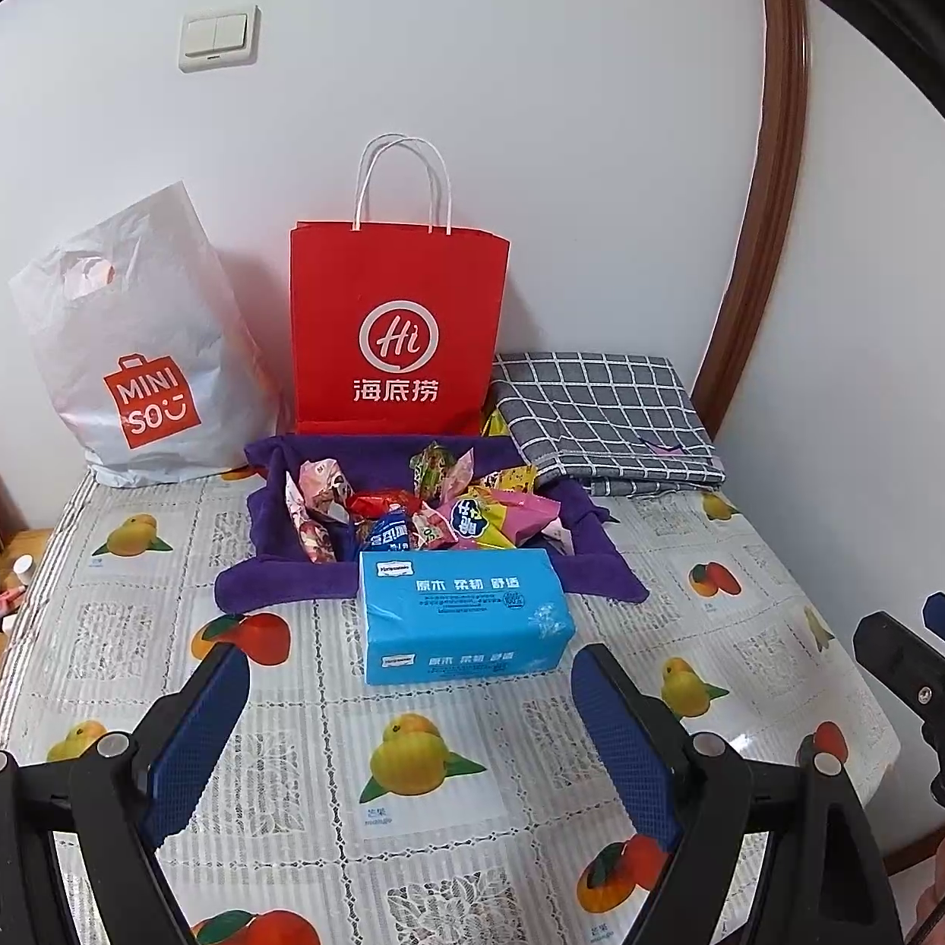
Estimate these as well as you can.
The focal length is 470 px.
Pushing it away from the image centre, which direction does the purple cloth at (276,573) go: left or right? Answer: Left
If a claw at its widest opening fit the grey checked cloth at (610,421) with no room to spare, could it pick up the blue tissue pack at (437,614)? Answer: Yes
